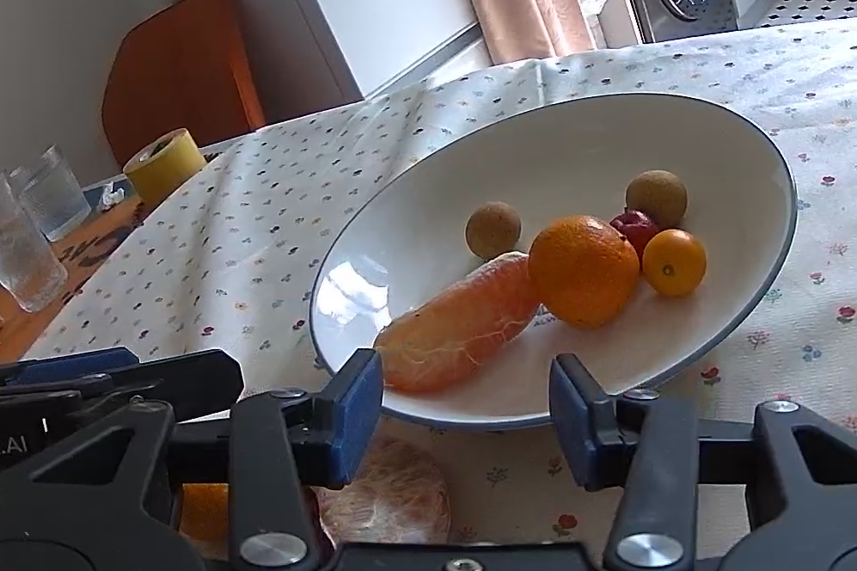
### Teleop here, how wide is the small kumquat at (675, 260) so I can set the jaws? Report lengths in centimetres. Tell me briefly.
Width-wise, the small kumquat at (675, 260) comes in at 2.5 cm.

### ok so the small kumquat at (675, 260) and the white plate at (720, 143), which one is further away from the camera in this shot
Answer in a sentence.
Of the small kumquat at (675, 260) and the white plate at (720, 143), the more remote from the camera is the white plate.

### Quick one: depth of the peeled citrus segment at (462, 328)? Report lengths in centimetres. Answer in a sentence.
From where the picture was taken, the peeled citrus segment at (462, 328) is about 23.4 cm away.

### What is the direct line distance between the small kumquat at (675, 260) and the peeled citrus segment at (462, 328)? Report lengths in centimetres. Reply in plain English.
Straight-line distance, the small kumquat at (675, 260) to the peeled citrus segment at (462, 328): 8.2 cm.

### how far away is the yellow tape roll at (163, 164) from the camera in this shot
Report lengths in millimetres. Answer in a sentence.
In this image, the depth of the yellow tape roll at (163, 164) is roughly 580 mm.

